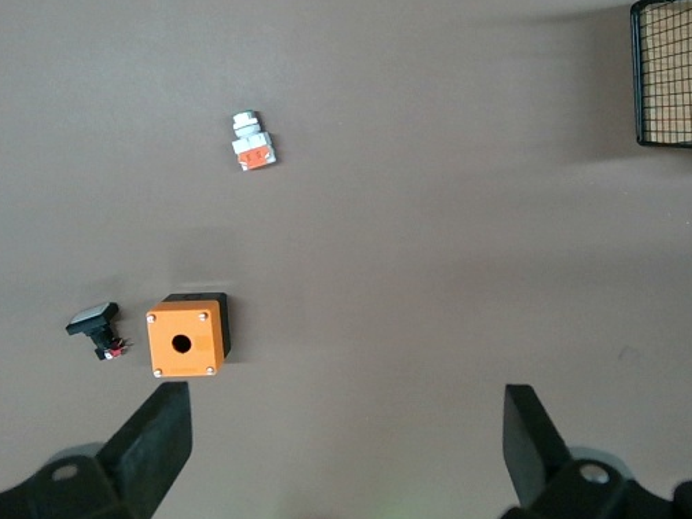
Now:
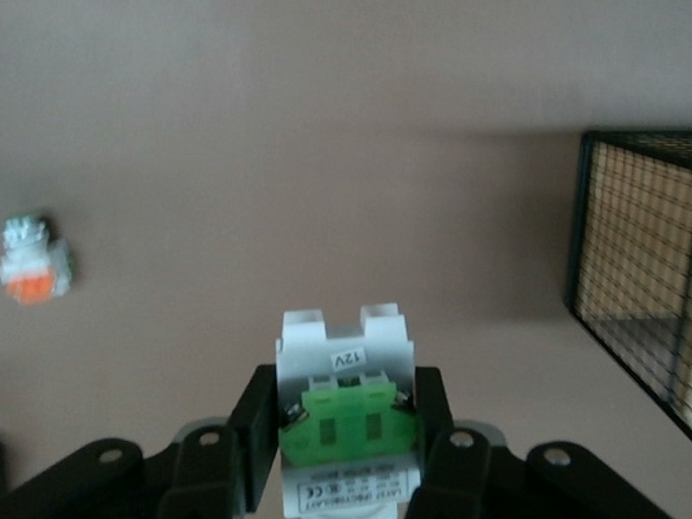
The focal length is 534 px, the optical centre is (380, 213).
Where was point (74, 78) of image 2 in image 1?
[274, 10]
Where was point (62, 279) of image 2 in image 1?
[271, 151]
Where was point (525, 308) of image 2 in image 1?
[606, 147]
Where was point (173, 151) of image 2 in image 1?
[342, 54]
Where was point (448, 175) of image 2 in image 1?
[536, 49]
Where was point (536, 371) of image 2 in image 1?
[622, 200]
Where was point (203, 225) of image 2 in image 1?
[365, 106]
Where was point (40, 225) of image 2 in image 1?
[254, 116]
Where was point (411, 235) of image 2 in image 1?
[514, 98]
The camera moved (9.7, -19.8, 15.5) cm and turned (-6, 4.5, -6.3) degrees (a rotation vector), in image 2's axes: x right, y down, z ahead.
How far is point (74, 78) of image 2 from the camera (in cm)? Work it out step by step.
Match in image 1: (274, 10)
Lens distortion: small
Without the rotation = (274, 10) rotated by (6, -4.5, 6.3) degrees = (251, -75)
Parallax in x = 251 - 74 = 177 px
Pixels from centre = 251 - 380 = -129 px
Depth = (focal length × move right - pixels from centre × move ahead) / parallax = (534 × 9.7 - (-129) × 15.5) / 177 = (5179.8 - (-1999.5)) / 177 = 7179.3 / 177 = 40.6 cm
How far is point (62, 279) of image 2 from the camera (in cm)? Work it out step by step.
Match in image 1: (271, 151)
Lens distortion: small
Without the rotation = (271, 151) rotated by (6, -4.5, 6.3) degrees = (235, 77)
Parallax in y = 77 - 279 = -202 px
Pixels from centre = 77 - 213 = -136 px
Depth = (focal length × move down - pixels from centre × move ahead) / parallax = (534 × (-19.8) - (-136) × 15.5) / (-202) = (-10573.2 - (-2108)) / (-202) = -8465.2 / (-202) = 41.9 cm
